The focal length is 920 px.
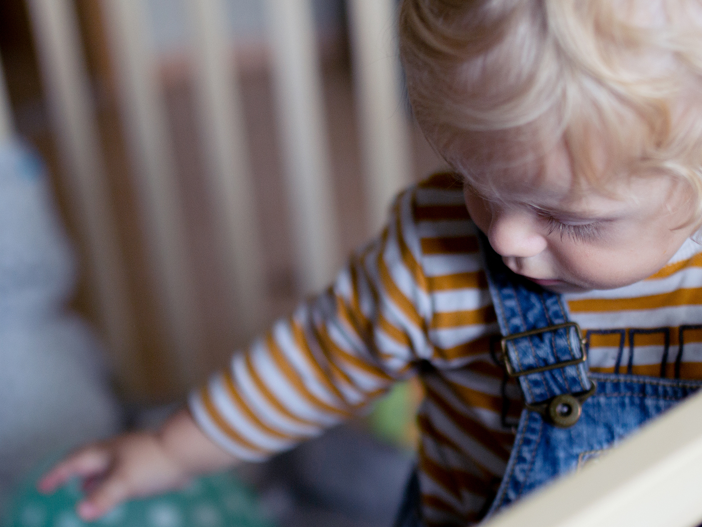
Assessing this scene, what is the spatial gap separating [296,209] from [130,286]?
2.37 feet

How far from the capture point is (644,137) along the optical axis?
0.37 metres

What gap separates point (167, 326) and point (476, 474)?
112 centimetres

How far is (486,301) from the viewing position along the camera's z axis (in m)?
0.52

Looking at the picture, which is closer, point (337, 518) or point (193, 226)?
point (337, 518)

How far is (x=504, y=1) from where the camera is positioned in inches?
14.4

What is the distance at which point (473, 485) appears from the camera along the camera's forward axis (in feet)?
1.87

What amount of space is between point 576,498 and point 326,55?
283 centimetres

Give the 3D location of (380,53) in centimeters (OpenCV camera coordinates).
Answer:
(3, -24, 104)

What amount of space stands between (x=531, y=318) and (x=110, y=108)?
2.42 meters

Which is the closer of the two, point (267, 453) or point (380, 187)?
point (267, 453)

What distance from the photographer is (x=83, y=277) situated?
172 centimetres

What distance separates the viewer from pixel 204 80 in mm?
1141

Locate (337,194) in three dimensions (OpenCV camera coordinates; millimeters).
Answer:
(-32, -159, 2139)

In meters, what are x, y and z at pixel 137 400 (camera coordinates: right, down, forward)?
(-0.28, 0.18, 1.19)

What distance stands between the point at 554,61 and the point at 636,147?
0.05 m

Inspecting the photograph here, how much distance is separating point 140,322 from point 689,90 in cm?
143

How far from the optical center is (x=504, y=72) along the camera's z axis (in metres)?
0.37

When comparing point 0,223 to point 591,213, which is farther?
point 0,223

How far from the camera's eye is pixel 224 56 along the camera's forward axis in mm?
1153

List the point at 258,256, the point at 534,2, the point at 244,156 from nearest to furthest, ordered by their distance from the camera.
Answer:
the point at 534,2 < the point at 258,256 < the point at 244,156

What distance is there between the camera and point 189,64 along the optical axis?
2965mm

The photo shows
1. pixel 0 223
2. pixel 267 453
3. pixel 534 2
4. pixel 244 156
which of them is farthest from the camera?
pixel 244 156
